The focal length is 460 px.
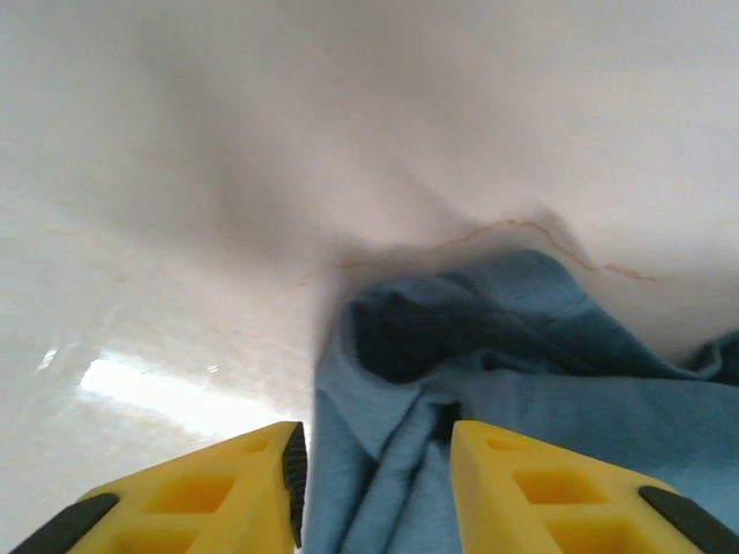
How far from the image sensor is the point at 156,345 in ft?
0.38

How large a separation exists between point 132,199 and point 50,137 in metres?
0.02

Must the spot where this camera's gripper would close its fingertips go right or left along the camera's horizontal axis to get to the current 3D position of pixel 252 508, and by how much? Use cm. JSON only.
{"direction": "left", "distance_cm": 1.7}

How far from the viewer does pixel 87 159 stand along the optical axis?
9.6cm

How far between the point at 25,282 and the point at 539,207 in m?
0.13

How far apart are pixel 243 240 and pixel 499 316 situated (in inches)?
2.93

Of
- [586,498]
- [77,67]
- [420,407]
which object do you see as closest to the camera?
[586,498]

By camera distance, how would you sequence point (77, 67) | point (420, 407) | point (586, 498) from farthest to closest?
point (420, 407) > point (77, 67) > point (586, 498)

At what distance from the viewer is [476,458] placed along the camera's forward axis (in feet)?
0.24

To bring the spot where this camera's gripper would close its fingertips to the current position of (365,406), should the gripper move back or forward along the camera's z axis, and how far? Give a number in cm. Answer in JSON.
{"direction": "forward", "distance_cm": 2.4}

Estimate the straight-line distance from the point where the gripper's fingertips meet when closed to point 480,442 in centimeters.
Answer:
2.4

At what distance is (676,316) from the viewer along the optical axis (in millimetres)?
170

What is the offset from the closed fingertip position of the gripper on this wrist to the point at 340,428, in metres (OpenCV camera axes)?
(-0.010, 0.008, 0.035)

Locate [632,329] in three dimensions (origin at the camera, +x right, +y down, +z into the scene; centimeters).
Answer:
(9.6, 1.9, 16.5)

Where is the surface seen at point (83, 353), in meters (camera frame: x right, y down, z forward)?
(-0.071, 0.019, 0.112)

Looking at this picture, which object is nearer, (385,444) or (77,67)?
(77,67)

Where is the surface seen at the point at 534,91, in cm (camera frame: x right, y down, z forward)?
(4.3, -4.8, 11.8)

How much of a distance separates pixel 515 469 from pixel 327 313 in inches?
2.74

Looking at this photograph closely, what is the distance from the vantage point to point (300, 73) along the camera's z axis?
101mm

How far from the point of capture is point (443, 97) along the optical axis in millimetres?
112

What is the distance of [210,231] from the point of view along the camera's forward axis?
0.11 m

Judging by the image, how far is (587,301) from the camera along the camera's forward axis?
0.14m

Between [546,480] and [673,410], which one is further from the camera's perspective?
[673,410]

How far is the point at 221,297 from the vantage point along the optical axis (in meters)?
0.12

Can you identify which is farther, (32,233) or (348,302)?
(348,302)

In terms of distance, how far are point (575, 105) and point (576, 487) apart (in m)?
0.10

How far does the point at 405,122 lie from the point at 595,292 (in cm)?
8.9
